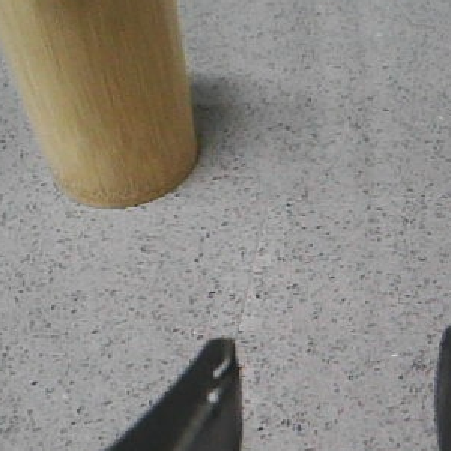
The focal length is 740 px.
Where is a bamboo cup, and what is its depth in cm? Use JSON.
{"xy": [116, 154], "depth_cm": 35.7}
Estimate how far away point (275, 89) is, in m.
0.459
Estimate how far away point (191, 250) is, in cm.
36.7
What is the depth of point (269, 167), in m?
0.409
